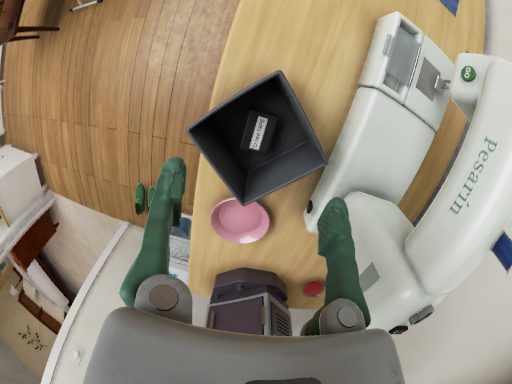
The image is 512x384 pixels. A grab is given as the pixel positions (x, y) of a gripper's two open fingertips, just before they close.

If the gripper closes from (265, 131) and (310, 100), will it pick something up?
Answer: Yes

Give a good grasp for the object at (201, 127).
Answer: [[223, 93], [250, 140]]

